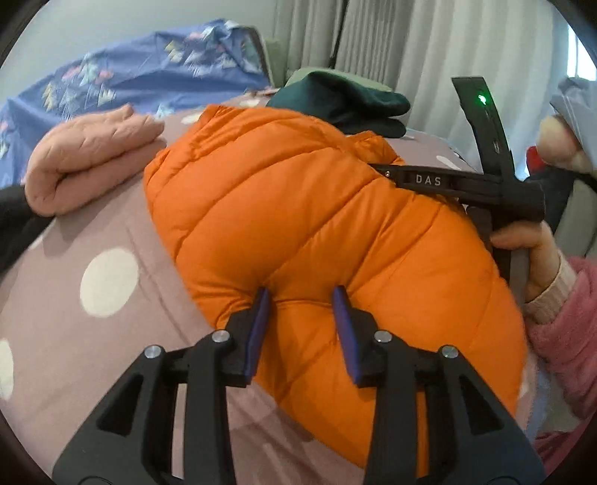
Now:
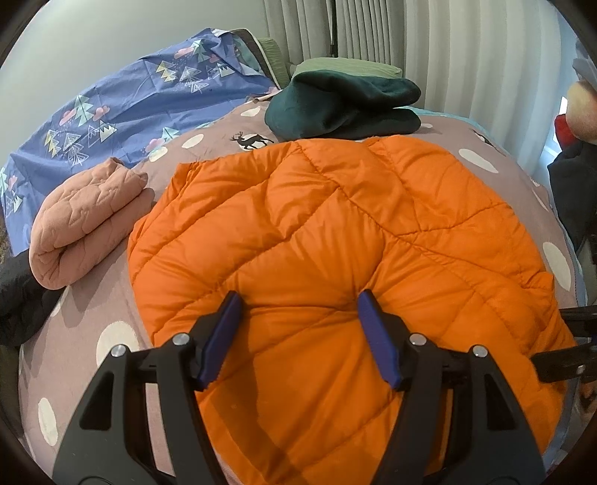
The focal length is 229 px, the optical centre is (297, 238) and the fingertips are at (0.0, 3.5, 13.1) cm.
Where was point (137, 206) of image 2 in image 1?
[148, 152]
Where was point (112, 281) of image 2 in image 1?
[111, 214]
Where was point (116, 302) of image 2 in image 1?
[115, 230]
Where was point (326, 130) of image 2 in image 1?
[329, 121]
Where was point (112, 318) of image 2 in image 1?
[107, 246]
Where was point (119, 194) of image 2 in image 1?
[136, 134]
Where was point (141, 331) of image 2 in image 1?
[143, 256]
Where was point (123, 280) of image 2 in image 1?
[125, 211]
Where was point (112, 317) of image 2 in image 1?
[107, 244]
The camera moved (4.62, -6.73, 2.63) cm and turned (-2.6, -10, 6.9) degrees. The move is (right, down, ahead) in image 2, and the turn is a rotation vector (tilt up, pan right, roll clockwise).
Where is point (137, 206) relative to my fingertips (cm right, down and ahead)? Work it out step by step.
Same point in image 1: (148, 152)
Lens distortion: noticeable, but triangulation still works here
Corrected for the turn = (148, 152) rotated by (2.6, 10, -6.9) degrees = (189, 164)
Shift in x = 189 - 137 = 52 px
Pixels from centre = 189 - 297 = -108 px
Depth = (focal length * move right - pixels from centre * move ahead) / shift = (229 * 4.62 - (-108) * 2.63) / 52 = (1057.98 - (-284.04)) / 52 = 1342.02 / 52 = 25.8 cm
Right of the camera ≈ -22.2 cm
Down from the camera ≈ -4.4 cm
Offset = (right, down, depth) - fingertips = (-22.2, -4.4, 25.8) - (0.0, 3.5, 13.1) = (-22.2, -7.9, 12.7) cm
Between the fingers? no
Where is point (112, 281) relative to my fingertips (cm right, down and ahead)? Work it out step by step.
Same point in image 1: (111, 214)
Lens distortion: too large to triangulate
Depth ≈ 20.8 cm
Right of the camera ≈ -22.7 cm
Down from the camera ≈ 5.3 cm
Offset = (right, down, depth) - fingertips = (-22.7, 5.3, 20.8) - (0.0, 3.5, 13.1) = (-22.7, 1.8, 7.7) cm
Between the fingers? no
